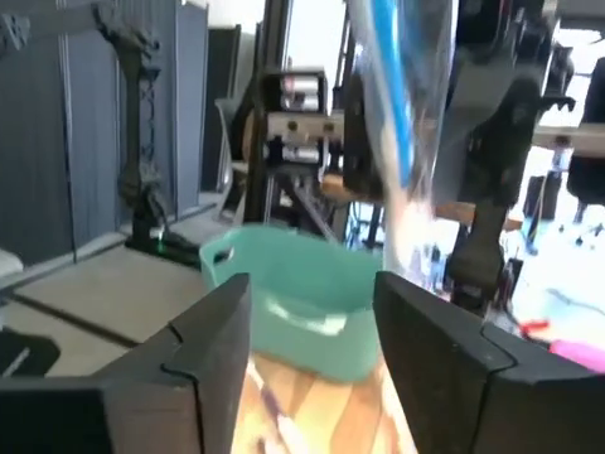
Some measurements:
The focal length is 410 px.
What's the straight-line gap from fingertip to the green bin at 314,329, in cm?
40
